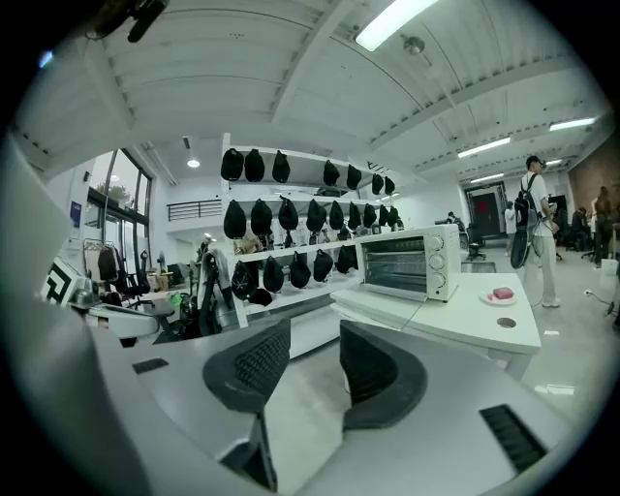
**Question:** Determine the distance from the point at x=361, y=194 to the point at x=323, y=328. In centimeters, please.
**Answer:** Approximately 204.7 centimeters.

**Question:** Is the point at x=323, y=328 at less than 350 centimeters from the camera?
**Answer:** Yes.

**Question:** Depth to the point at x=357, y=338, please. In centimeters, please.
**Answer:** Approximately 8.5 centimeters.

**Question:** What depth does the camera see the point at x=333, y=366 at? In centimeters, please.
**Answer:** Approximately 104.6 centimeters.

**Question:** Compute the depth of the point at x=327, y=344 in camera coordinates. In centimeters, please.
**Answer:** Approximately 135.8 centimeters.

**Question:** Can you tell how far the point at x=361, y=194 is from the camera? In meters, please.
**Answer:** Approximately 2.242 meters.

